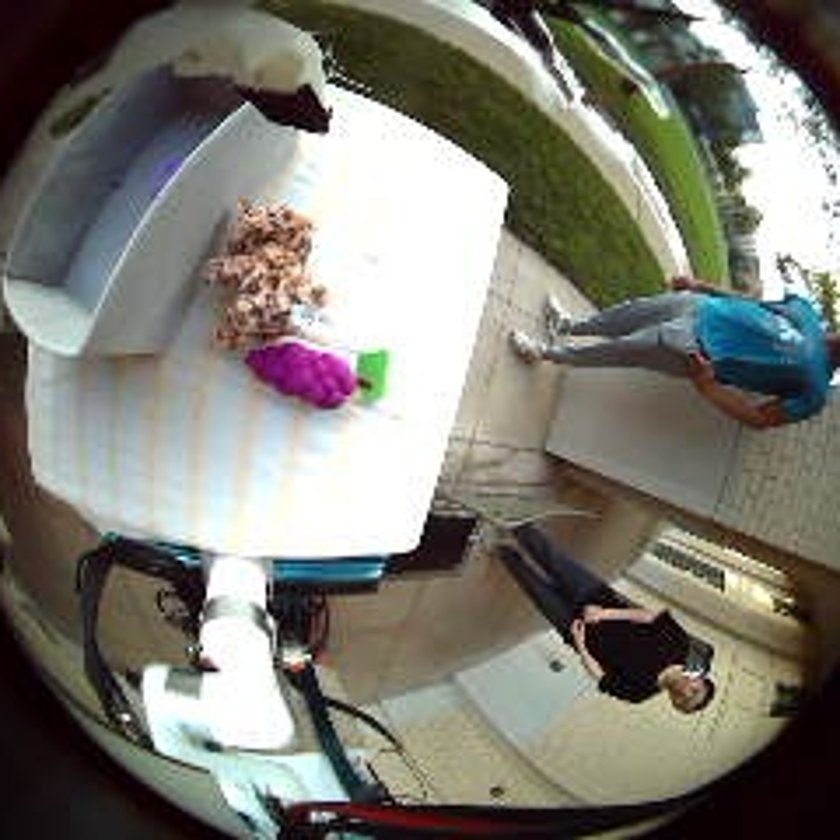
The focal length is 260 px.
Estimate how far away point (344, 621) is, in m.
1.189
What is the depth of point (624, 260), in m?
1.968
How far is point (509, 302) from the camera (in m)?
1.407
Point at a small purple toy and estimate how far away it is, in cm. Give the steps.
Pixel: (309, 376)
Edges: (293, 393), (311, 347)
Apparent span = sqrt((311 - 293)**2 + (393 - 347)**2) = 49 px
Physical span ~ 5.2 cm
Depth = focal length * physical span / apparent span = 260 * 5.2 / 49 = 27.6 cm
